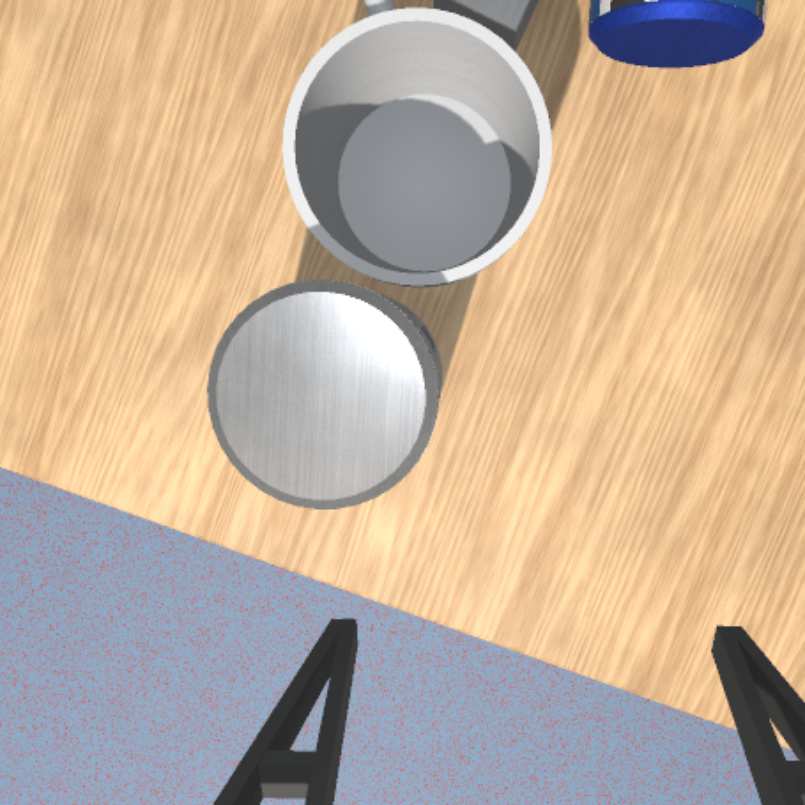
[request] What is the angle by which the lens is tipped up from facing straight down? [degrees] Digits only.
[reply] 6
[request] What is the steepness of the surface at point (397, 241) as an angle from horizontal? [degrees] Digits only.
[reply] 0
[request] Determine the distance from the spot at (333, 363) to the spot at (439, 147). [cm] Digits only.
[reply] 13.9
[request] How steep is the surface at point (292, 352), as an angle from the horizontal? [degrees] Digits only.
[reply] 0
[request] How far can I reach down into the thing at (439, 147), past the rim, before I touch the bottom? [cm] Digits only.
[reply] 7.3
